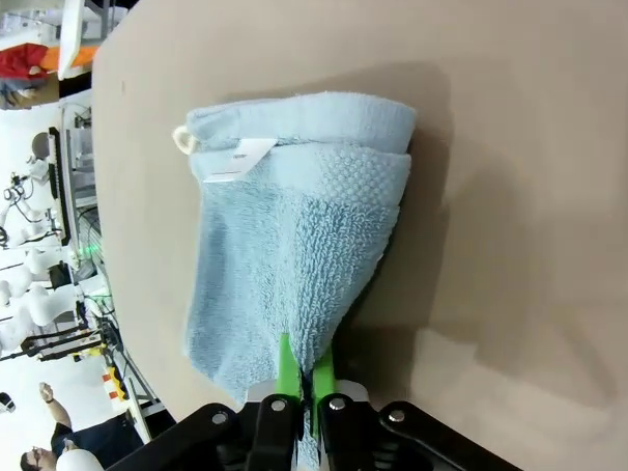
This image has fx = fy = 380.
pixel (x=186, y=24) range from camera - 25.9 centimeters
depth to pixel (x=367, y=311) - 17.4 centimeters
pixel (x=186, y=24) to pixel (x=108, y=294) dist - 152.7 centimeters
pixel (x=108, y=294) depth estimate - 148.2 centimeters
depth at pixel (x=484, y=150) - 11.7 centimeters
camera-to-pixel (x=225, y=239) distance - 21.0 centimeters
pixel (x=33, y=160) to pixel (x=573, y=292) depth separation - 248.0 centimeters
